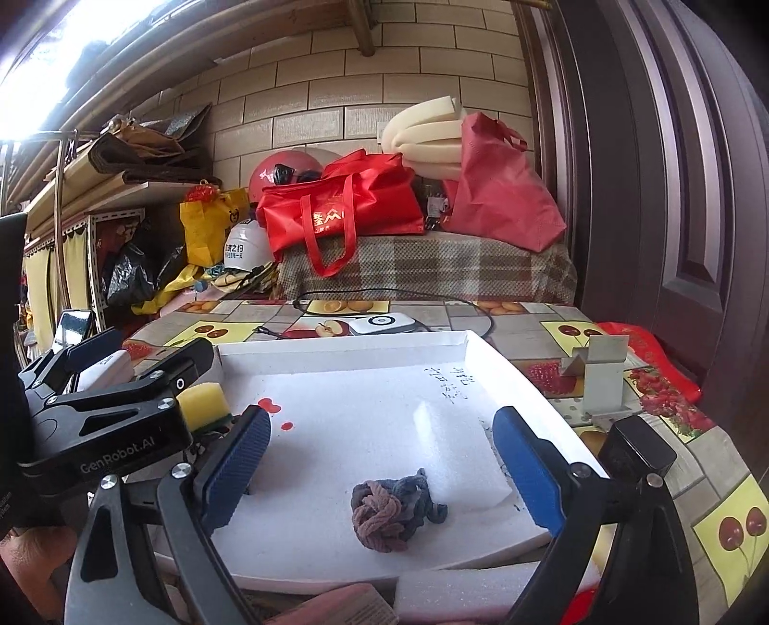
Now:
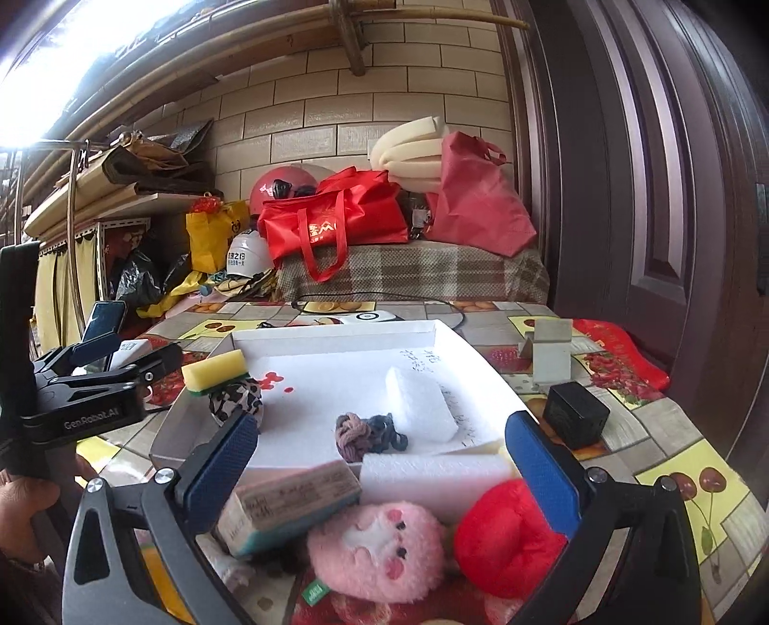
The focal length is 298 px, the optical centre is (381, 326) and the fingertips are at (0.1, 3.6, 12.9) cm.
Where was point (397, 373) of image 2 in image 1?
[429, 411]
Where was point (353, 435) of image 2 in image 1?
[379, 522]
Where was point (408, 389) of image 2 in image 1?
[443, 433]
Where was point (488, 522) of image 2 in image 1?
out of view
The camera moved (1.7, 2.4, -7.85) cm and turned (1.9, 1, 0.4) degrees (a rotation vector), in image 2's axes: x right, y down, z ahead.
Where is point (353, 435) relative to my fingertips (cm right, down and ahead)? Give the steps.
Same point in image 1: (379, 522)
Lens distortion: too large to triangulate
Depth ≈ 19.8 cm
Right of the camera ≈ -1.9 cm
Down from the camera ≈ 7.6 cm
Offset = (right, down, depth) - fingertips = (-1.9, 7.6, 19.8) - (0.1, 3.6, 12.9) = (-2.0, 4.0, 6.9) cm
Between the fingers? no
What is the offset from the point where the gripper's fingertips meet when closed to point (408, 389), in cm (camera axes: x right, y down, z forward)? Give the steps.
Same point in image 1: (443, 433)
Lens distortion: too large to triangulate
Depth ≈ 26.9 cm
Right of the camera = (x - centre x) · depth / focal length = (408 - 381) · 26.9 / 298 = 2.4 cm
Down from the camera = (y - centre y) · depth / focal length = (389 - 326) · 26.9 / 298 = 5.7 cm
Offset = (right, down, depth) - fingertips = (2.4, 5.7, 26.9) - (0.1, 3.6, 12.9) = (2.3, 2.1, 14.0) cm
Between the fingers? no
